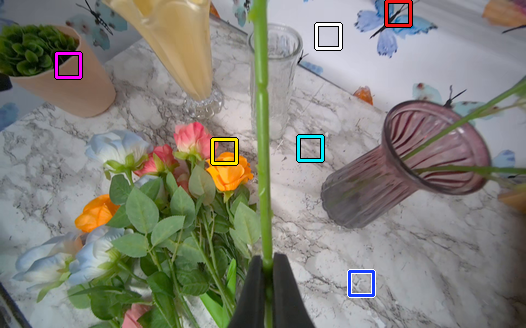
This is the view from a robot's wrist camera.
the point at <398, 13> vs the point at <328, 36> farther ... point at <328, 36>
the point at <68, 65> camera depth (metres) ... 0.314
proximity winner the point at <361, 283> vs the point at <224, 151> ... point at <361, 283>
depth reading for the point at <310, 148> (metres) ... 0.405
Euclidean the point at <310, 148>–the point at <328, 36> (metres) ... 0.261
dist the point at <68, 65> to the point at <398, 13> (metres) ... 0.595
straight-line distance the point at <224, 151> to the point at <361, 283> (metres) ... 0.334
